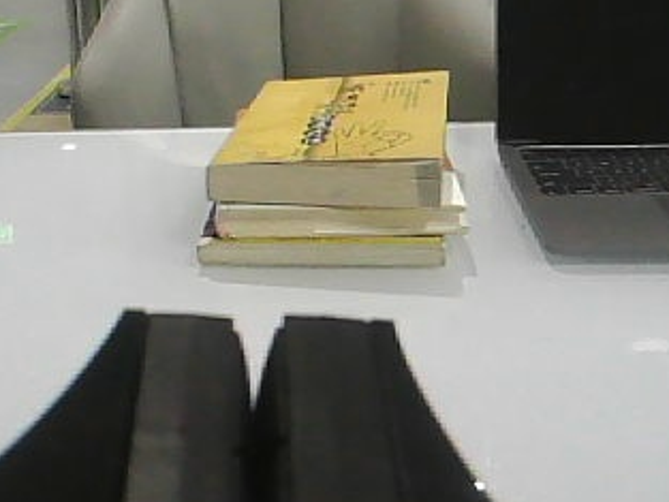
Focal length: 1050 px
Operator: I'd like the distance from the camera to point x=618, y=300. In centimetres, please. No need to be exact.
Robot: 60 cm
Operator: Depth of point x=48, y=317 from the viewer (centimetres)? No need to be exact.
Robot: 59 cm
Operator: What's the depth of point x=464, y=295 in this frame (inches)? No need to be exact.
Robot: 24 in
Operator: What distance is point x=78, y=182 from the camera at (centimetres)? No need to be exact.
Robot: 79 cm
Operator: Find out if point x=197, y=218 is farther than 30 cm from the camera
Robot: Yes
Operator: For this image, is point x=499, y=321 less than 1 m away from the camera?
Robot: Yes
